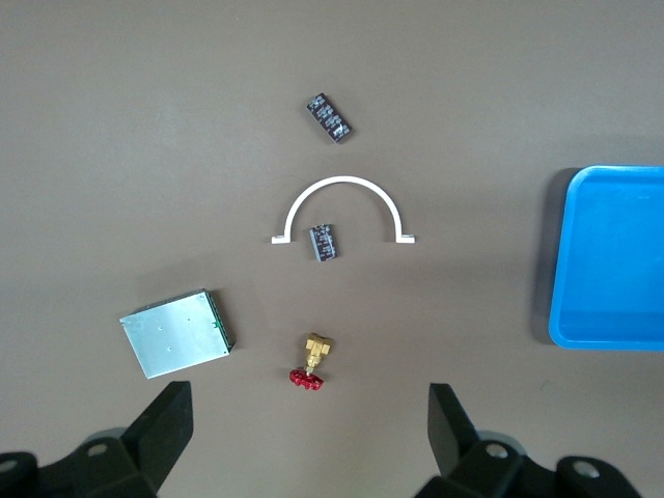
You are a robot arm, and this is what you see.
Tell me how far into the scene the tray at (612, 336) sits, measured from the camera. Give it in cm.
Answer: 58.9 cm
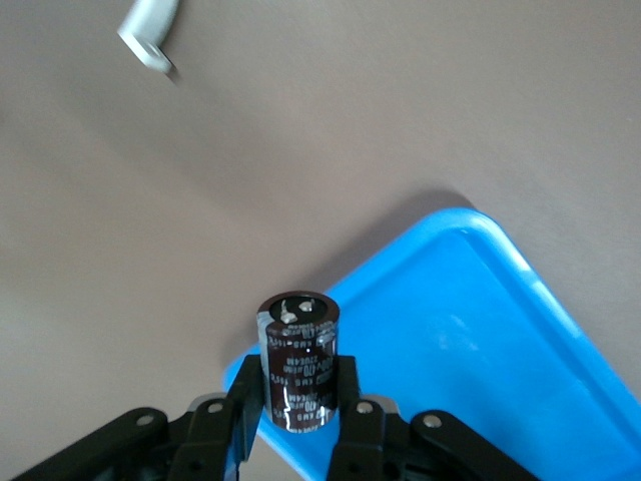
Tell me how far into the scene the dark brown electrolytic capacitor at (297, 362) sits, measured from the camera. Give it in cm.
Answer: 13.4 cm
